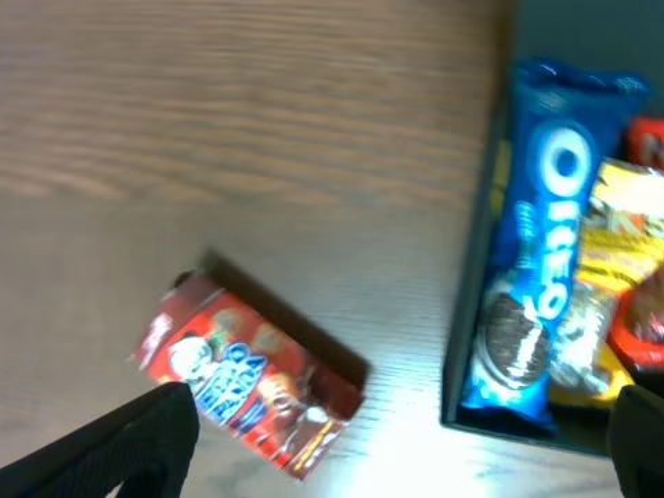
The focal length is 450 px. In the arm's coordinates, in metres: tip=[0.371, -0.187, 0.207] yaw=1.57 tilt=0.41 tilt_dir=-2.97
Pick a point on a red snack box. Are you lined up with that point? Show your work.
Red snack box: at (274, 396)
Where the gripper would land: (422, 282)
Error right in the image ≈ -0.090 m
Error up in the image ≈ -0.068 m
Image right, in the arm's axes = (cos(yaw), sin(yaw)) = (cos(1.57), sin(1.57)) = (0.001, 1.000)
Image up, in the arm's axes = (-sin(yaw), cos(yaw)) = (-1.000, 0.001)
Move = error right × image right + error up × image up = -0.090 × (0.001, 1.000) + (-0.068) × (-1.000, 0.001) = (0.068, -0.090) m
Target = tip + move = (0.371, -0.187) + (0.068, -0.090) = (0.439, -0.277) m
Length of the move = √(0.068² + (-0.090)²) = 0.113 m
Lined up (within 0.02 m)? 0.113 ≥ 0.02, so no
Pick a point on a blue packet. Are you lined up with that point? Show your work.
Blue packet: at (576, 104)
Where the gripper would land: (422, 282)
Error right in the image ≈ 0.071 m
Error up in the image ≈ 0.093 m
Image right, in the arm's axes = (cos(yaw), sin(yaw)) = (cos(1.57), sin(1.57)) = (0.001, 1.000)
Image up, in the arm's axes = (-sin(yaw), cos(yaw)) = (-1.000, 0.001)
Move = error right × image right + error up × image up = 0.071 × (0.001, 1.000) + 0.093 × (-1.000, 0.001) = (-0.093, 0.071) m
Target = tip + move = (0.371, -0.187) + (-0.093, 0.071) = (0.278, -0.116) m
Length of the move = √((-0.093)² + 0.071²) = 0.117 m
Lined up (within 0.02 m)? 0.117 ≥ 0.02, so no
